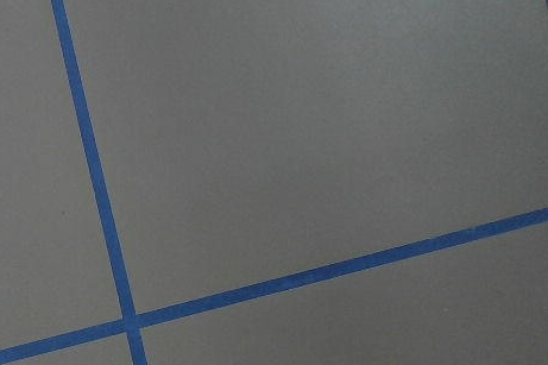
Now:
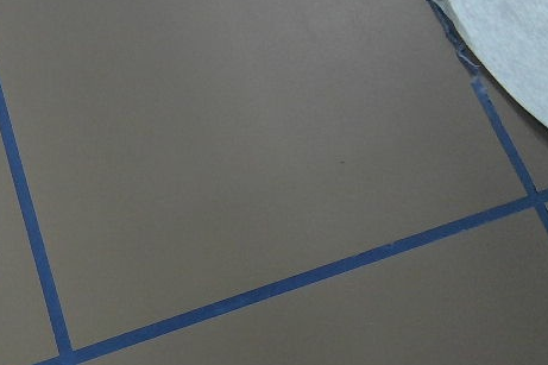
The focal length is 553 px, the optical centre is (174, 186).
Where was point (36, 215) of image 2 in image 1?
[104, 176]
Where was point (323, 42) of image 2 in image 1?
[414, 8]
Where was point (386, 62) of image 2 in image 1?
[481, 33]
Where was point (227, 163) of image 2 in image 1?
[303, 133]
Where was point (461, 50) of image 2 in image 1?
out of view
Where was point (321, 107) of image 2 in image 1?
[407, 79]
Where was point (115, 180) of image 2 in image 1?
[186, 144]
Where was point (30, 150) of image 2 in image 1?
[100, 109]
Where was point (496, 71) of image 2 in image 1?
out of view
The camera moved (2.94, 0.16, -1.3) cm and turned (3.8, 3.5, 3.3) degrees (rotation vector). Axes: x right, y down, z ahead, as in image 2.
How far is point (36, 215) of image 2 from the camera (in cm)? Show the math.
In image 1: (104, 176)
Lens distortion: small
Without the rotation = (104, 176) rotated by (-3.8, -3.5, -3.3) degrees = (70, 218)
Disparity in x = 70 - 36 = 34 px
Pixels from centre = 70 - 174 = -104 px
Depth = (focal length × move right - pixels from centre × move ahead) / disparity = (553 × 2.94 - (-104) × (-1.3)) / 34 = (1625.82 - 135.2) / 34 = 1490.62 / 34 = 43.8 cm
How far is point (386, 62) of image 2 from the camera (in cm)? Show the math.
In image 1: (481, 33)
Lens distortion: small
Without the rotation = (481, 33) rotated by (-3.8, -3.5, -3.3) degrees = (426, 60)
Disparity in x = 426 - 386 = 40 px
Pixels from centre = 426 - 174 = 252 px
Depth = (focal length × move right - pixels from centre × move ahead) / disparity = (553 × 2.94 - 252 × (-1.3)) / 40 = (1625.82 - (-327.6)) / 40 = 1953.42 / 40 = 48.8 cm
